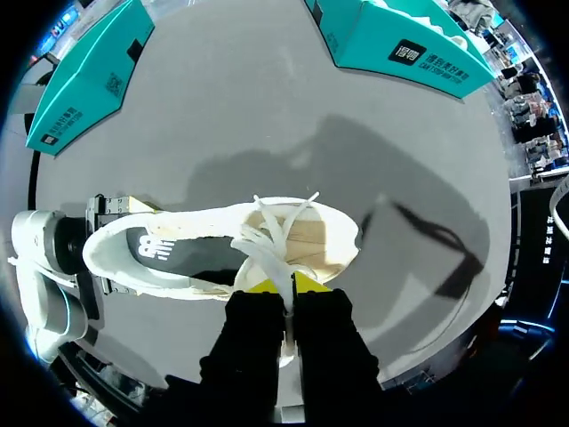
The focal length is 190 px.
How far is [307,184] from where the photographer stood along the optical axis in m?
0.23

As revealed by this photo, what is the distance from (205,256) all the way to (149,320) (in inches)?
7.69

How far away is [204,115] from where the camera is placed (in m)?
0.23

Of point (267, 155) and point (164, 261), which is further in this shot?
point (267, 155)

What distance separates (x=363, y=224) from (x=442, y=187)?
178mm

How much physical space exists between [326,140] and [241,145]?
11.0 cm

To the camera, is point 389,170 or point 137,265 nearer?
point 137,265

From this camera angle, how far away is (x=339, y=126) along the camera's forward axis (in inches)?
9.21

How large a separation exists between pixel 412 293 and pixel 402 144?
0.778 ft

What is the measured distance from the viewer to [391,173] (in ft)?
0.77

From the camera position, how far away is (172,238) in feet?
0.58

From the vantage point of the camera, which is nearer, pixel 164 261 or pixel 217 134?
pixel 164 261

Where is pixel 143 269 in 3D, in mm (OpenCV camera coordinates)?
(-173, 78, 170)

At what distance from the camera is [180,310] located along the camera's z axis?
21.1 centimetres

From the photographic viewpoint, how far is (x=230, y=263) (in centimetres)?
18.7

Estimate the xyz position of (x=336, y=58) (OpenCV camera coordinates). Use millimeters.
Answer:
(80, -235, 226)

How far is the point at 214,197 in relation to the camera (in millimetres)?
221

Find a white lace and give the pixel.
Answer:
(268, 238)
